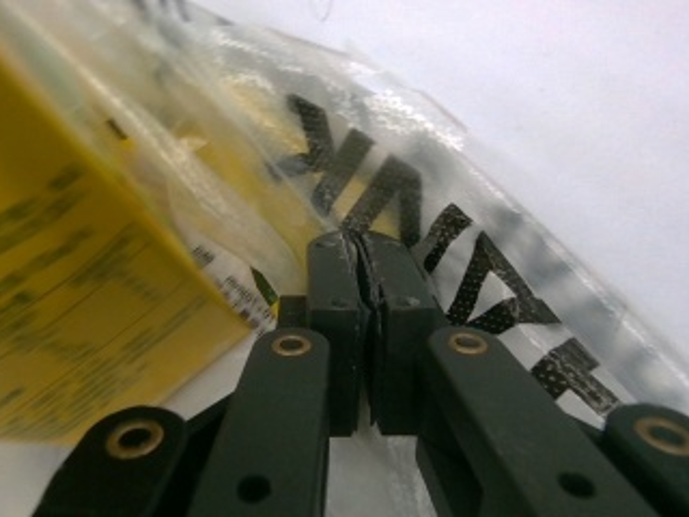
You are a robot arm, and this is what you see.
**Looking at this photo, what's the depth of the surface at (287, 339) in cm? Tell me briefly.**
The camera is 7.3 cm from the surface at (287, 339).

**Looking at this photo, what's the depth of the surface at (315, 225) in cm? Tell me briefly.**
The camera is 9.9 cm from the surface at (315, 225).

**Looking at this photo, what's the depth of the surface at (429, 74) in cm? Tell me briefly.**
The camera is 14.2 cm from the surface at (429, 74).

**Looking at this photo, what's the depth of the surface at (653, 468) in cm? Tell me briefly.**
The camera is 5.3 cm from the surface at (653, 468).

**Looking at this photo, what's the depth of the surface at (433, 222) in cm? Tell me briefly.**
The camera is 9.9 cm from the surface at (433, 222).

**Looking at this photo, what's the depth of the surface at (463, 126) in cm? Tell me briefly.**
The camera is 13.3 cm from the surface at (463, 126).

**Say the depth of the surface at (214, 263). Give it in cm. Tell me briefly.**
10.0 cm from the camera.

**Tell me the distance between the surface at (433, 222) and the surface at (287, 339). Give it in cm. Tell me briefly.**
Somewhere around 4.3 cm.

